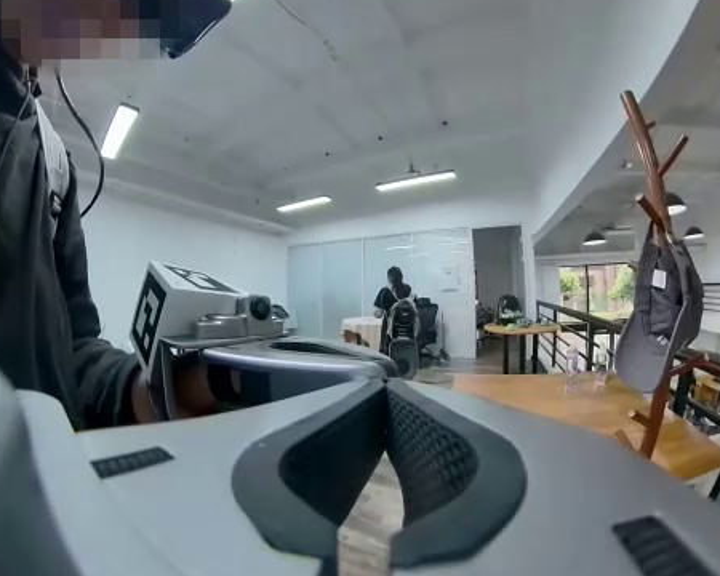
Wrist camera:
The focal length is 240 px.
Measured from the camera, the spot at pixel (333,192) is 16.4 ft away.
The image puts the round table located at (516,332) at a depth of 7.6 ft.
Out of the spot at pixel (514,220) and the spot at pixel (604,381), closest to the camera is the spot at pixel (604,381).
